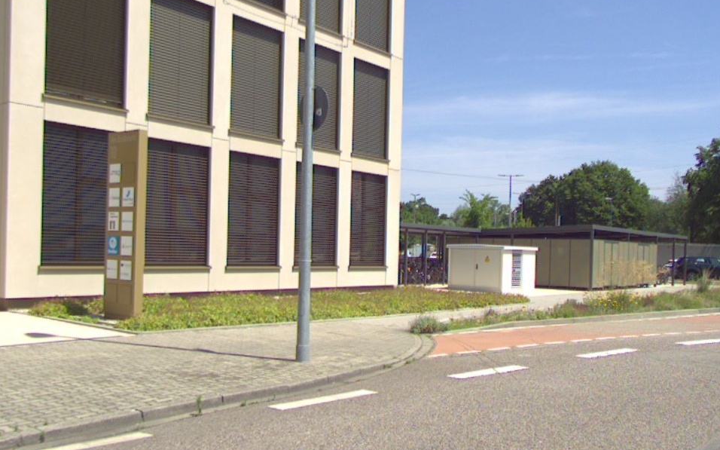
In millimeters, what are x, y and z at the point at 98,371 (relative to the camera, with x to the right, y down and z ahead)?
(-3058, 1642, 8459)

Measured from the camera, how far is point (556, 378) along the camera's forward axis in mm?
9455

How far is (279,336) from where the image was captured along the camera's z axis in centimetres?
1260

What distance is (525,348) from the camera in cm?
1225

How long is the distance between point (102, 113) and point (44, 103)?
1398 millimetres

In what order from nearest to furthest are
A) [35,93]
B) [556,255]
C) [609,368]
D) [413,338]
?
1. [609,368]
2. [413,338]
3. [35,93]
4. [556,255]

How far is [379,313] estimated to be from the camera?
17816 mm

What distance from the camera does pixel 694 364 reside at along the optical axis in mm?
10655

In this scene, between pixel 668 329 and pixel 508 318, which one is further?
pixel 508 318

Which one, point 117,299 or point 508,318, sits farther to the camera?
point 508,318

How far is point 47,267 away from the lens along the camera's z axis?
15.4 m

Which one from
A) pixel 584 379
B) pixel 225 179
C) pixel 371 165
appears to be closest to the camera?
pixel 584 379

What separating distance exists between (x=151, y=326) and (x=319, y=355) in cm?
358

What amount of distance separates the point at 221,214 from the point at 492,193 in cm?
4277

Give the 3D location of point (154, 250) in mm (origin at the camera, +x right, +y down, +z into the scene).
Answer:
(-5032, 600, 17877)

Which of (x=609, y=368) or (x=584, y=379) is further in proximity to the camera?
(x=609, y=368)

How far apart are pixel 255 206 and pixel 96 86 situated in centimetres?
568

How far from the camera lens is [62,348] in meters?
10.1

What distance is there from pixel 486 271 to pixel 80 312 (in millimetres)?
18623

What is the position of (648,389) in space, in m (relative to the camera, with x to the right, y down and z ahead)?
(3.25, 1.80, 8.72)

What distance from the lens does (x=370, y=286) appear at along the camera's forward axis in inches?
983

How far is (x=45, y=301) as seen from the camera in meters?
14.4

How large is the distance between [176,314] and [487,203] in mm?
46980
